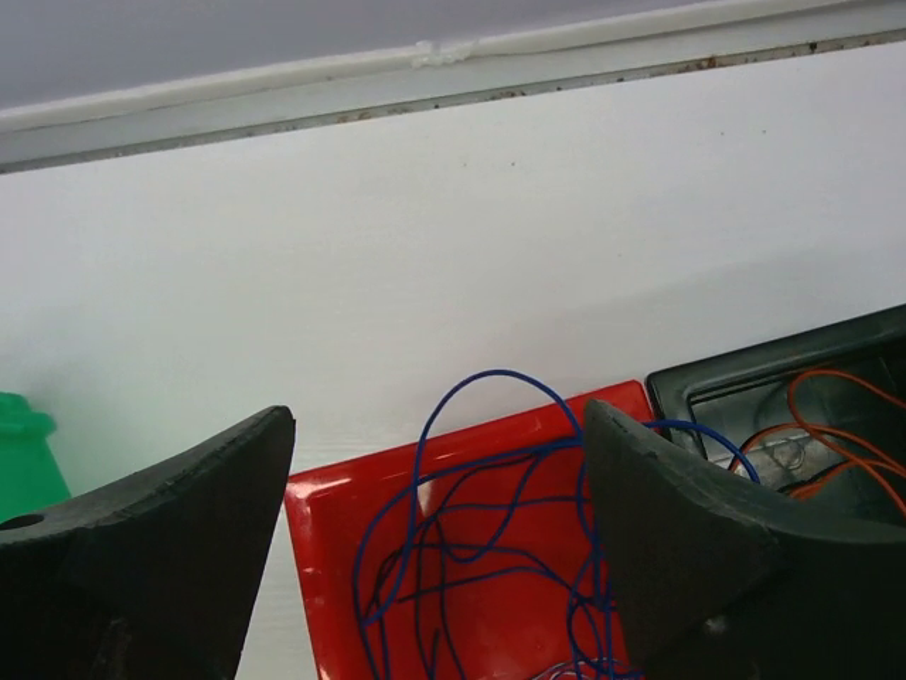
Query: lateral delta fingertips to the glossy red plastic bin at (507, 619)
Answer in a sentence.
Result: In the left-right direction, the glossy red plastic bin at (507, 619) is displaced from the claw by 1.0 in right.
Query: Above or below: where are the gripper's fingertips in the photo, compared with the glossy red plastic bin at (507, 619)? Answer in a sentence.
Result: The gripper's fingertips appear above the glossy red plastic bin at (507, 619) in the photo.
